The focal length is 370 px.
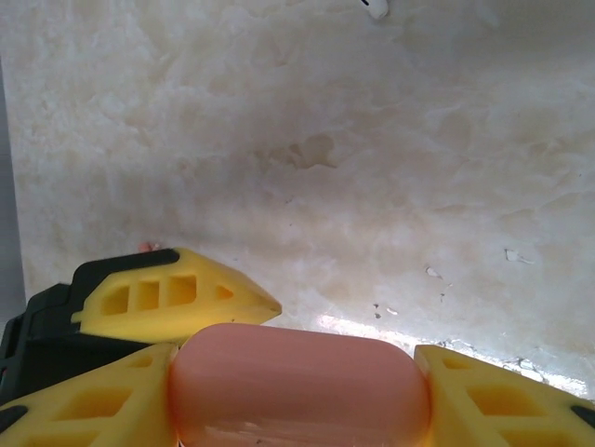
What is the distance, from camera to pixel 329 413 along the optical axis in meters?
0.07

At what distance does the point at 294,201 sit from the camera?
1.012 feet

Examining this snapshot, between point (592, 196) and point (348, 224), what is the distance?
15.3 cm

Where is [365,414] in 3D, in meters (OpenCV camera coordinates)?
(0.014, 0.039, 0.075)

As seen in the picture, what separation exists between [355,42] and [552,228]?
181 mm

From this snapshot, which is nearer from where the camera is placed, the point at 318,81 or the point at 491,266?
the point at 491,266

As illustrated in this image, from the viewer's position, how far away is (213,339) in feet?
0.27

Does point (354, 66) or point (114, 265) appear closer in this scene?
point (114, 265)

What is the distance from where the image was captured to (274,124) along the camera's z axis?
12.09 inches

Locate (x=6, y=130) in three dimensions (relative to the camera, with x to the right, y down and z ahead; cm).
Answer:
(-47.4, -15.7, 59.0)

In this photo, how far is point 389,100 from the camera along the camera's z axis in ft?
0.84

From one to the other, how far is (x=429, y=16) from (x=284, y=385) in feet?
0.82

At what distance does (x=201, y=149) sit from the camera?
35.2 cm

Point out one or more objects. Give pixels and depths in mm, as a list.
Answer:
- darker blotch (311, 152): 293 mm

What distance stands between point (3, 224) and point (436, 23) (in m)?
0.70

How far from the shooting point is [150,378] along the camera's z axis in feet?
0.25

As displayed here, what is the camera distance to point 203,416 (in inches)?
2.99

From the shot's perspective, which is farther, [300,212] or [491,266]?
[300,212]
